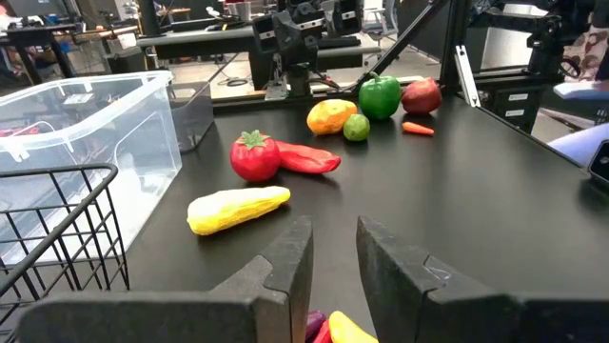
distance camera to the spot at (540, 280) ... 0.266 m
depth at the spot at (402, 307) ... 0.065 m
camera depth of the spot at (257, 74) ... 1.049 m
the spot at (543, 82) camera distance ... 0.753 m
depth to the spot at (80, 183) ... 0.273 m
